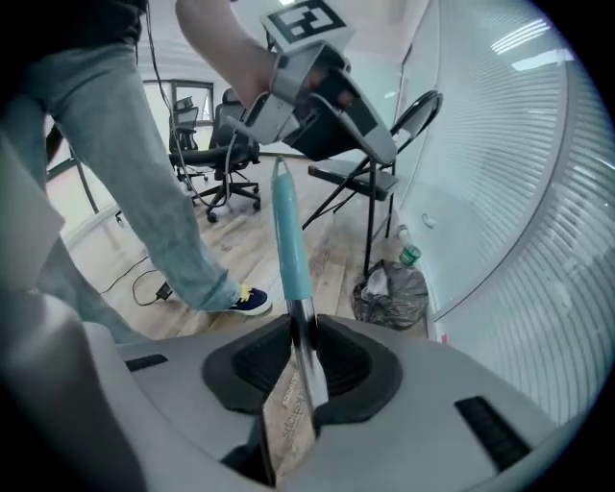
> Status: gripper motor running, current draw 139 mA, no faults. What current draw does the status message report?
The reported current draw is 139 mA.
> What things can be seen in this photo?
A person in jeans, a handheld device with a square black-and-white marker, office chairs, a folding chair, a plastic bag, a bottle, cables and a gripper holding a blue-handled tool are in view.
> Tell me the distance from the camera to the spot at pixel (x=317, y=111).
about 12.2 centimeters
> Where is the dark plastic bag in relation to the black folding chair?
The bag is on the floor next to the folding chair's legs.
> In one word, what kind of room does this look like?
Office
